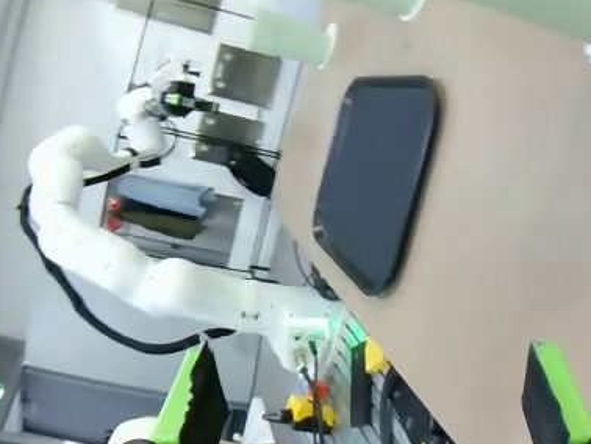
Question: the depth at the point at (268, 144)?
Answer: It's roughly 4.53 m from the lens.

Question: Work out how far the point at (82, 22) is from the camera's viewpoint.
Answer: Maybe 3.97 m.

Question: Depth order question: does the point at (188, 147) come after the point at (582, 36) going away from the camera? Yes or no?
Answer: yes

